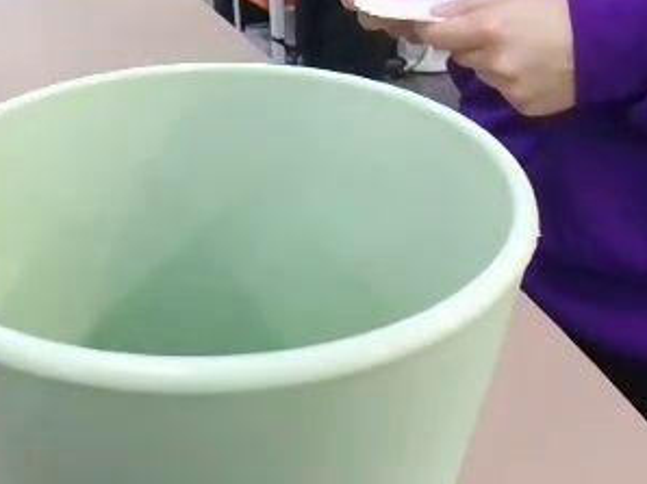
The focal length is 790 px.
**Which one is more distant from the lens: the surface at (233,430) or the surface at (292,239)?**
It's the surface at (292,239).

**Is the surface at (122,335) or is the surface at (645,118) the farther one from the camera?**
The surface at (645,118), I'd say.

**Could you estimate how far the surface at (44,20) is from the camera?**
79.2 centimeters or so.

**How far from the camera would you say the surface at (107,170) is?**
Close to 12.2 centimeters.

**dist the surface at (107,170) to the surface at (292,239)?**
Somewhere around 3.3 centimeters.

